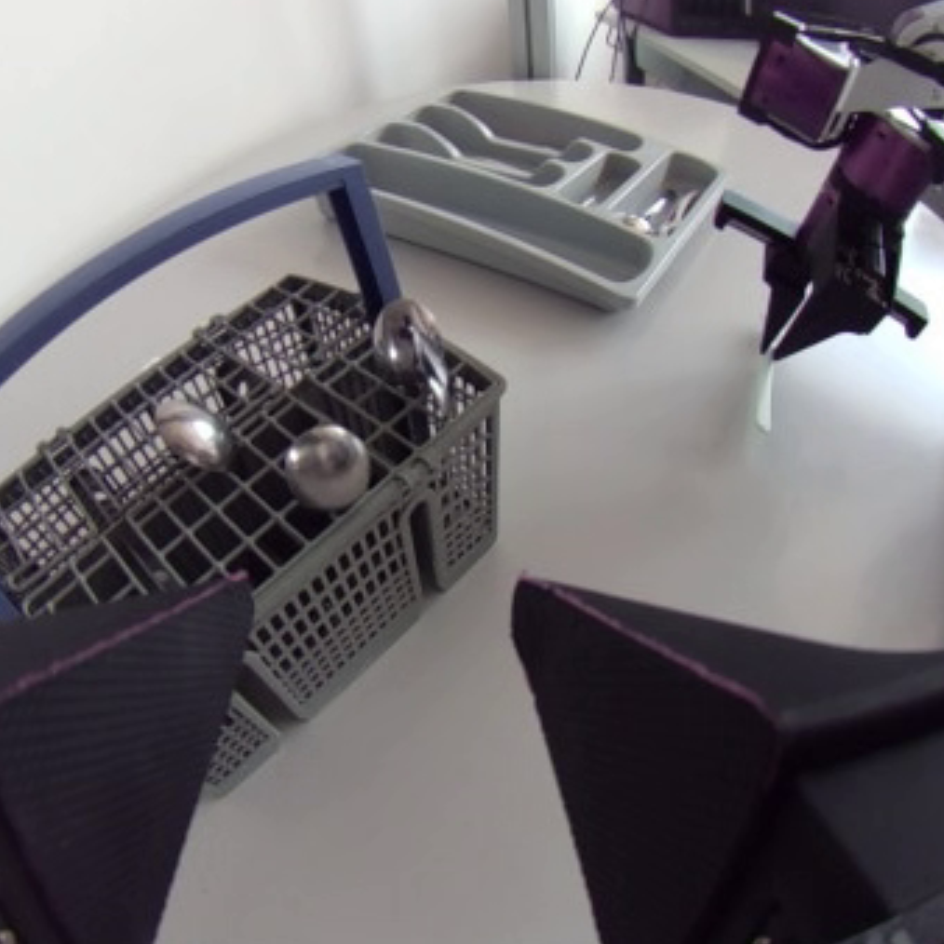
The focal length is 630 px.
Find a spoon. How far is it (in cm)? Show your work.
Pixel: (328, 453)
Edge pixels: (326, 425), (326, 509)
Apparent span = 509 - 425 = 84 px
Real span ~ 2.8 cm
Depth = focal length * real span / apparent span = 630 * 2.8 / 84 = 21.0 cm
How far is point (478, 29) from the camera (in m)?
1.089
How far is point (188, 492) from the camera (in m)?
0.241
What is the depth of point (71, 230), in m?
0.662
